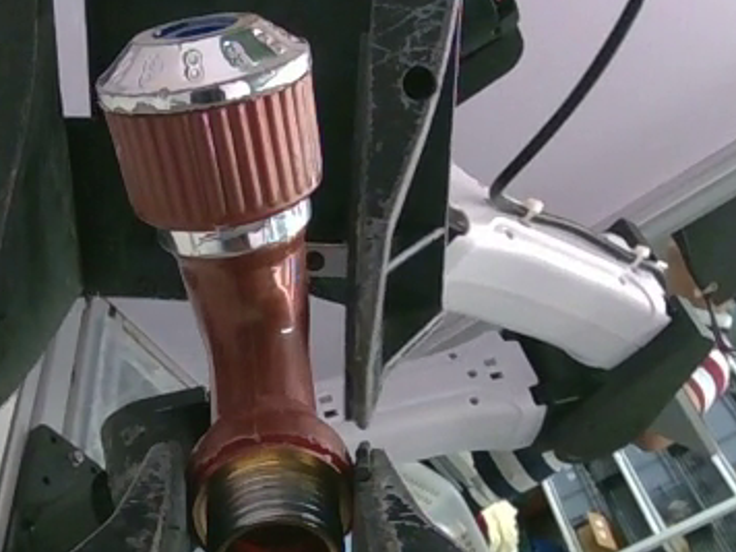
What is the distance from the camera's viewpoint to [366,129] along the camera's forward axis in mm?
199

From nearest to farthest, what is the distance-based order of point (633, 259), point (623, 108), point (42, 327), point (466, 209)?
point (42, 327) < point (466, 209) < point (633, 259) < point (623, 108)

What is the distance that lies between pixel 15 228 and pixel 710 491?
438.9cm

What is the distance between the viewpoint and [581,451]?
20.84 inches

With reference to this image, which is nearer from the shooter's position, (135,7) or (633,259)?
(135,7)

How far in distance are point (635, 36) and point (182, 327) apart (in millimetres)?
470

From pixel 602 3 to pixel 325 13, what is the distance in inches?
22.46

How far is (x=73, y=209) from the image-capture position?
23.2 centimetres

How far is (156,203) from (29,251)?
0.06 metres

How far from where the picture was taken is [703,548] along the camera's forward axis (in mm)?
4074

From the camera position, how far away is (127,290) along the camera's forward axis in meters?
0.25

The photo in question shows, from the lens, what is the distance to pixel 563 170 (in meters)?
0.82

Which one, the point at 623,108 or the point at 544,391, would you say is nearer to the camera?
the point at 544,391

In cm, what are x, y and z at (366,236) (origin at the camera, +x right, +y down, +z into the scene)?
(-0.1, -0.8, 18.7)

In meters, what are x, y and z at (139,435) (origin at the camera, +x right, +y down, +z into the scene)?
(-0.130, 0.090, 0.487)

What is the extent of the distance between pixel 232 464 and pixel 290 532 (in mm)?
14

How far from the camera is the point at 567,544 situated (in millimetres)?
4102

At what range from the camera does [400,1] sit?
0.686ft

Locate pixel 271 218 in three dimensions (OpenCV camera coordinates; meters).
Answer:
(-0.016, -0.009, 0.148)

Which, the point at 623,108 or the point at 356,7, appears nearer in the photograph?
the point at 356,7

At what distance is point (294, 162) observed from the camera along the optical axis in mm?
146

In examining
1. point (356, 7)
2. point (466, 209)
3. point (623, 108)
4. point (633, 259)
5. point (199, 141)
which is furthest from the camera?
point (623, 108)

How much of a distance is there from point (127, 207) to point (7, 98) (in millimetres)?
49
